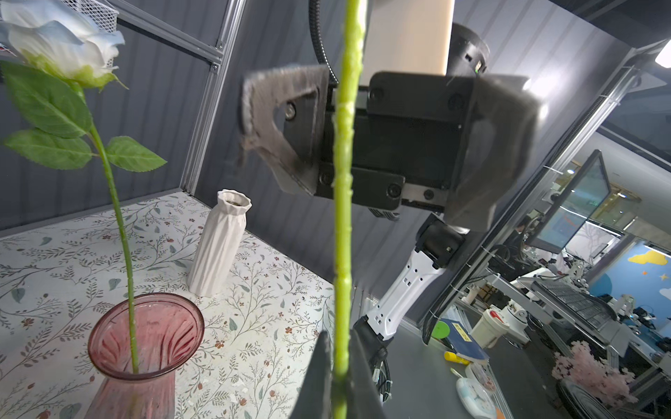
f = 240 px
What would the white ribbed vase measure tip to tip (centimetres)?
24.6cm

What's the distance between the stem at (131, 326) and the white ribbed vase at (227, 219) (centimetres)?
25.1cm

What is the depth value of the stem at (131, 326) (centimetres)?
25.9cm

